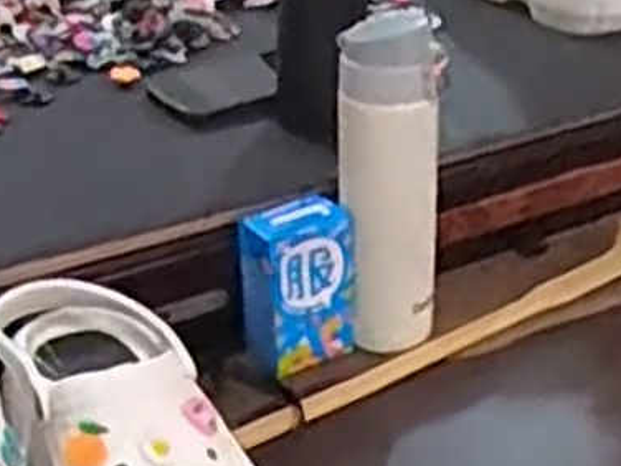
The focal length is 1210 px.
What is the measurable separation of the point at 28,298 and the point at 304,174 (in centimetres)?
24.8

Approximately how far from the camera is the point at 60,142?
2.819ft

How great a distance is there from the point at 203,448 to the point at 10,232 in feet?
0.905

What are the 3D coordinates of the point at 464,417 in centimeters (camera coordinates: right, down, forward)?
(9.7, 11.7, 78.0)

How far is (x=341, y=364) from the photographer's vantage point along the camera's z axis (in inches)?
32.69

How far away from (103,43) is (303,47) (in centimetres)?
20.3

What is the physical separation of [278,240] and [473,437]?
0.173 metres

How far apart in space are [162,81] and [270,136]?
123 millimetres

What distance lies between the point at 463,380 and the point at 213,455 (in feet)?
0.820

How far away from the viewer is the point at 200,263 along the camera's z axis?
31.42 inches

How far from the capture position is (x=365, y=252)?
821 mm

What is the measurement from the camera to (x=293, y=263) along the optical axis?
788 mm

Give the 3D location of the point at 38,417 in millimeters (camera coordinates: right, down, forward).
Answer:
(-148, 100, 650)

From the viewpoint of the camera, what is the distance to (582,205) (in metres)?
0.990

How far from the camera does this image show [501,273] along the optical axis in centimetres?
95.7

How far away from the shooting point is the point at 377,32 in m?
0.752

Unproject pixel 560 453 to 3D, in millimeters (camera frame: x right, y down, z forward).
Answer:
(151, 133, 748)

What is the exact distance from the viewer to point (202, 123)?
0.909 meters
